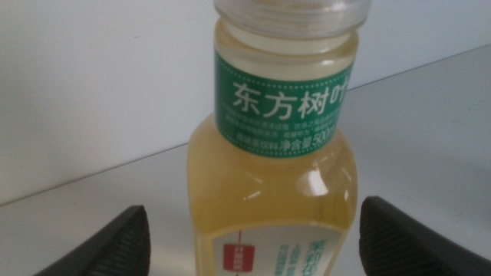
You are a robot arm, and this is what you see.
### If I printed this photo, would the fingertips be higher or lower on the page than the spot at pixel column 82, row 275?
higher

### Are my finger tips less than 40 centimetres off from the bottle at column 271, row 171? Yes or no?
yes

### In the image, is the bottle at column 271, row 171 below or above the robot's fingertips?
above

